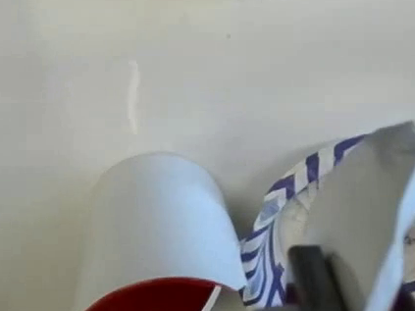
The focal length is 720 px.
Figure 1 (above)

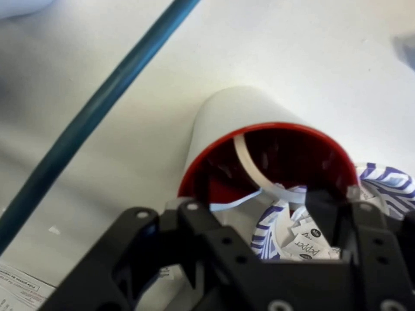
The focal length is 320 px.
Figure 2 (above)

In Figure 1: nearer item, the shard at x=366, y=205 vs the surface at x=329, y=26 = the shard at x=366, y=205
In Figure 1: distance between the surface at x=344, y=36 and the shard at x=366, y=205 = 20.5 centimeters
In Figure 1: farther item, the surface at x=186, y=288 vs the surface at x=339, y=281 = the surface at x=186, y=288
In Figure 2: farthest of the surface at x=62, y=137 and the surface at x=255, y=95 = the surface at x=255, y=95
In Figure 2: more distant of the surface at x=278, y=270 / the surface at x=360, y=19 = the surface at x=360, y=19
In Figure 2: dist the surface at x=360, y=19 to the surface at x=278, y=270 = 20.2 centimeters
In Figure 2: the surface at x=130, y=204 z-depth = 27.9 centimeters
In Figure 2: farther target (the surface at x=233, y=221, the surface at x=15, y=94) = the surface at x=233, y=221
